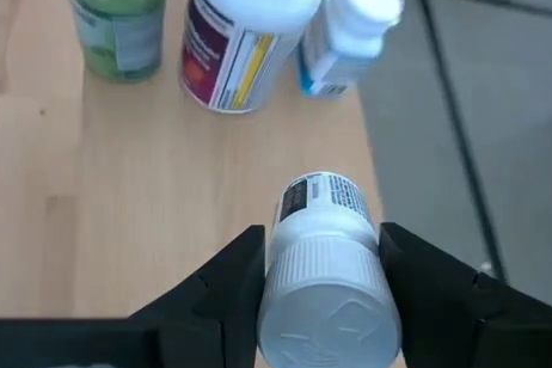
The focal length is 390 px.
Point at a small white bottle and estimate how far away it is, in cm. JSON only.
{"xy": [319, 259], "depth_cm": 8.6}
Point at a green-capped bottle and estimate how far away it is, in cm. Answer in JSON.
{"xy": [118, 10], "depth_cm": 18.7}
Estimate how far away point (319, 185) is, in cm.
11.9
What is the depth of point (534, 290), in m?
1.581
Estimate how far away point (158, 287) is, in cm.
21.1
